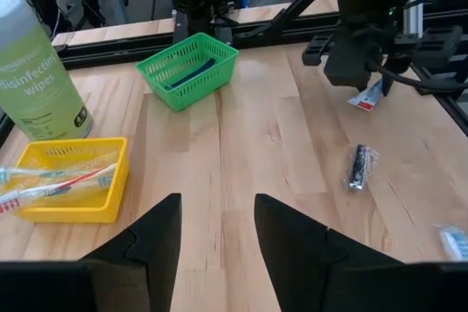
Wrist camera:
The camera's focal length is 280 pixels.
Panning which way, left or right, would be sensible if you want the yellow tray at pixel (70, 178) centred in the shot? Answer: left
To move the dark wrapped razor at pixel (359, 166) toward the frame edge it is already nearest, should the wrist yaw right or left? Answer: left
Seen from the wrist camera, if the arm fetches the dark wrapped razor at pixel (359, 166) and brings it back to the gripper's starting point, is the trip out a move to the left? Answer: no
